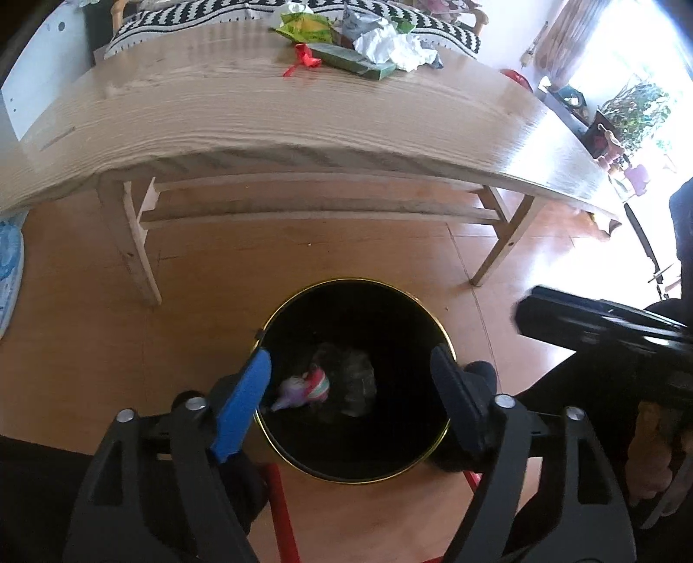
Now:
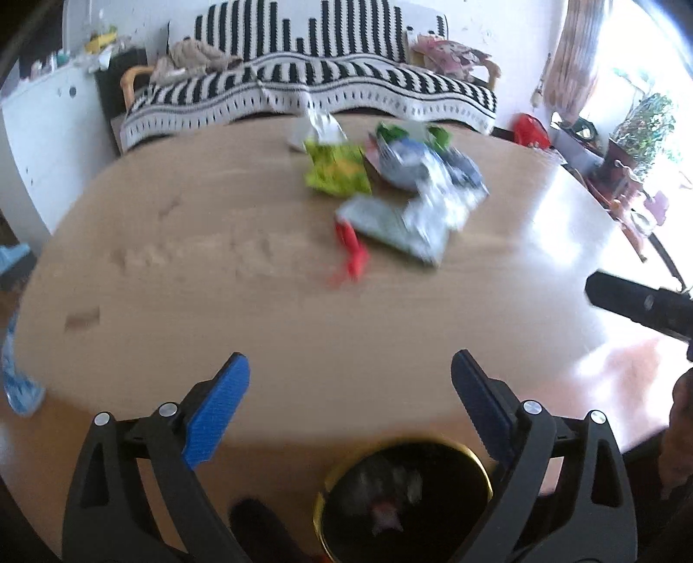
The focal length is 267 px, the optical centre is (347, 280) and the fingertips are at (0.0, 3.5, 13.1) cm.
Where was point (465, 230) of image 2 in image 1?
[413, 73]
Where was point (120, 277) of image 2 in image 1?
[100, 101]
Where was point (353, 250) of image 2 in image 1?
[307, 56]
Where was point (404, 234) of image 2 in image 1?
[354, 58]
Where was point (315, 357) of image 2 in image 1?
[259, 103]
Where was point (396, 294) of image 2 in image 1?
[341, 84]
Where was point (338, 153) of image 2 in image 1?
[307, 15]
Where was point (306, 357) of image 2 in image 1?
[251, 103]
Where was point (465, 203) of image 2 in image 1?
[415, 55]
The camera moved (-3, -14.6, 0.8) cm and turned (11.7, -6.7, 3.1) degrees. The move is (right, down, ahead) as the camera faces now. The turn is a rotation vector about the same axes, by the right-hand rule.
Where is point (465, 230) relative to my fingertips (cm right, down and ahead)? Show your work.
Match in image 1: (413, 73)
Lens distortion: too large to triangulate
Estimated depth ≈ 27.6 cm
Right of the camera ≈ 13.4 cm
Down from the camera ≈ -5.7 cm
From the fingertips = (right, down, depth) - fingertips = (13.4, -5.7, 27.6) - (0.0, 3.5, 13.1) = (13.4, -9.2, 14.5) cm
Between the fingers? no
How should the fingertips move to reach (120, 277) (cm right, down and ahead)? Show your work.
Match in image 1: (100, 101)
Lens distortion: too large to triangulate
Estimated depth ≈ 20.3 cm
Right of the camera ≈ -23.7 cm
Down from the camera ≈ -0.3 cm
From the fingertips = (right, down, depth) - fingertips = (-23.7, -0.3, 20.3) - (0.0, 3.5, 13.1) = (-23.7, -3.8, 7.2) cm
Between the fingers? no
